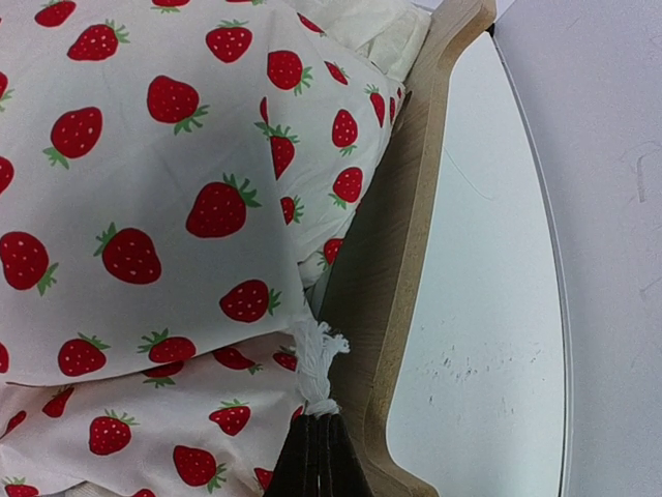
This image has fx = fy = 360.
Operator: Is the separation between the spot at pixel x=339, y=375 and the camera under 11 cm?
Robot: Nope
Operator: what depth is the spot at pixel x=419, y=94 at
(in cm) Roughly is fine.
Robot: 21 cm from the camera.
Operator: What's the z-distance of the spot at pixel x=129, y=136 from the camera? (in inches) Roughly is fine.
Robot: 3 in from the camera.
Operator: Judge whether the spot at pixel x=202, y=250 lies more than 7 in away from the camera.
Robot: Nope
